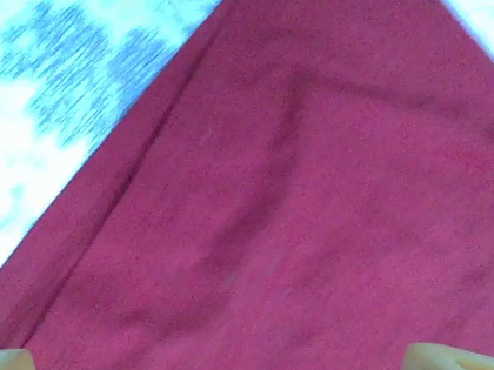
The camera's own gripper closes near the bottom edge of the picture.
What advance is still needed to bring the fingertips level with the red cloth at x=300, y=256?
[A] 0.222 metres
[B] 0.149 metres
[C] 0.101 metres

[B] 0.149 metres

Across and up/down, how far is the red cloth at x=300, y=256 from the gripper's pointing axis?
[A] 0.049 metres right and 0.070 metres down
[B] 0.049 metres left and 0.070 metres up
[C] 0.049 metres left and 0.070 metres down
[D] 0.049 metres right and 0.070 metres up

[A] 0.049 metres right and 0.070 metres down

